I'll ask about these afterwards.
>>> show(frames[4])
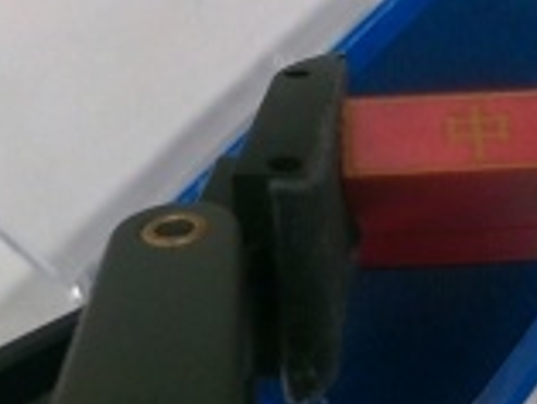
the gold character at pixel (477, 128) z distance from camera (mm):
97
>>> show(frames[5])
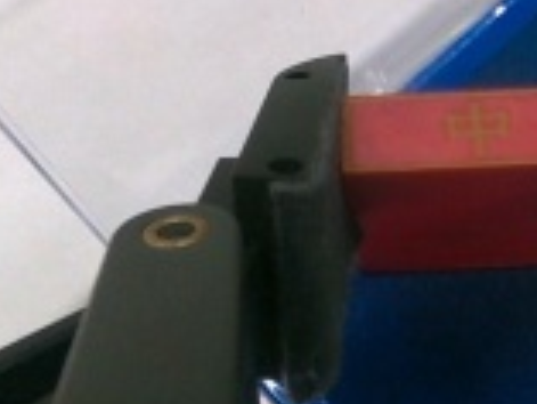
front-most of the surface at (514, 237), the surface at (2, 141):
surface at (514, 237)
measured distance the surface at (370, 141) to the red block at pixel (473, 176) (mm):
14
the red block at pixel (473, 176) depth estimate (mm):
96
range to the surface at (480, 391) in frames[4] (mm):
142
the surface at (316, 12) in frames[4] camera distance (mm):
199
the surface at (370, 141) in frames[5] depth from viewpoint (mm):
98
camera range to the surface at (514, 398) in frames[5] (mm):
137
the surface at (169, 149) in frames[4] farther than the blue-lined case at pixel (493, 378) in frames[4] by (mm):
45
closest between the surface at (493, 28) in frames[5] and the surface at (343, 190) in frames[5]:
surface at (343, 190) in frames[5]
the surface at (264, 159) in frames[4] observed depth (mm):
85
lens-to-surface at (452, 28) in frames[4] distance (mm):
175
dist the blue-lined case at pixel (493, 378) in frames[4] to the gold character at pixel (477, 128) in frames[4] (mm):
66
